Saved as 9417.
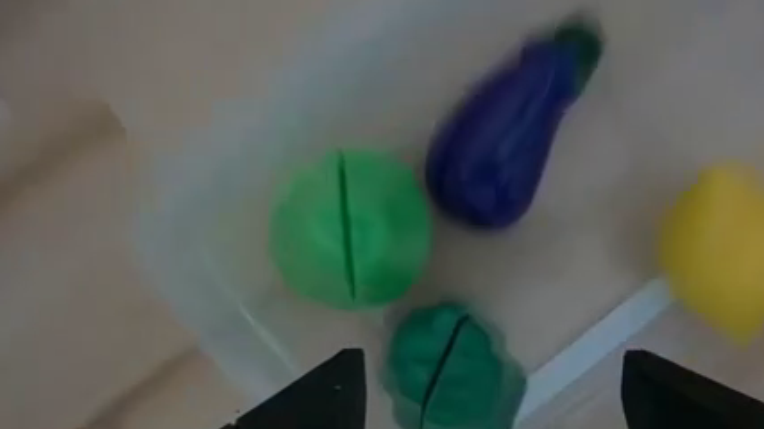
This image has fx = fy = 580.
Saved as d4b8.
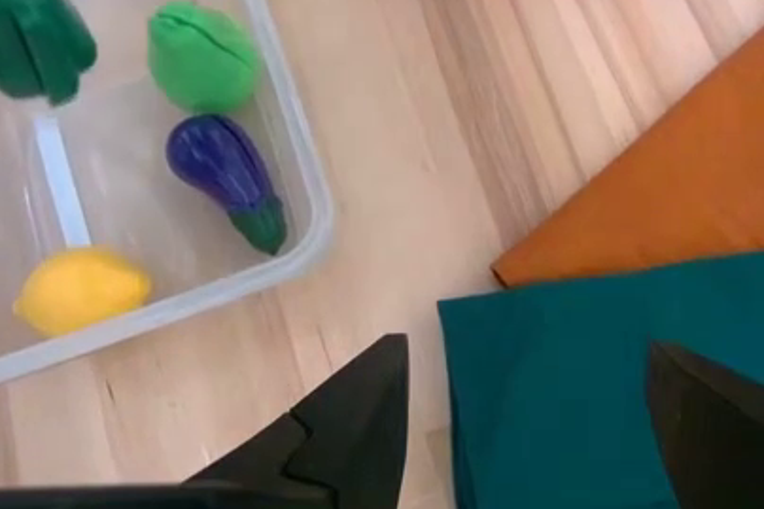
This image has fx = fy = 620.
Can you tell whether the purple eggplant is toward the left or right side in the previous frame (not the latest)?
Right.

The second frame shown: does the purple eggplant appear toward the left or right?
Left.

